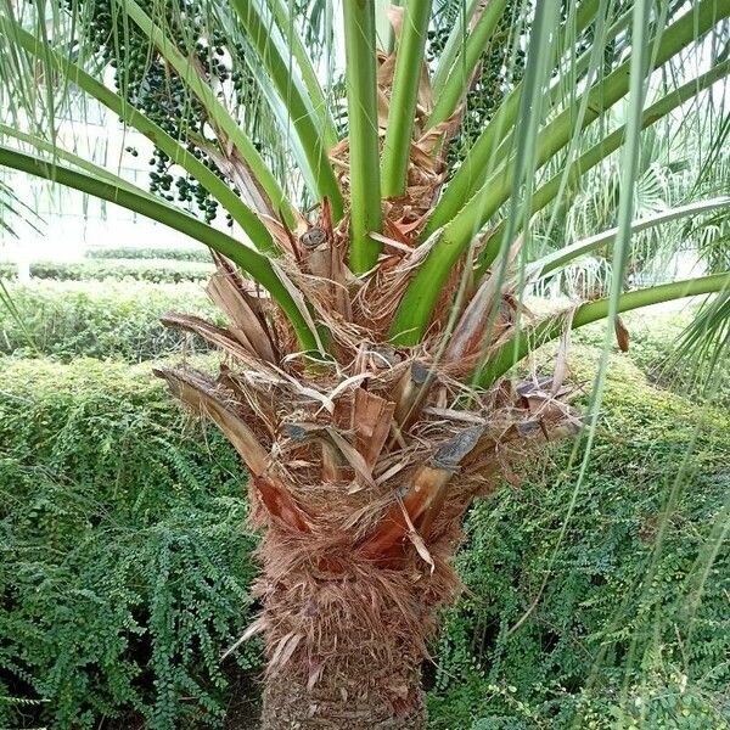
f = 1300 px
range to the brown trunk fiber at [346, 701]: 243cm.
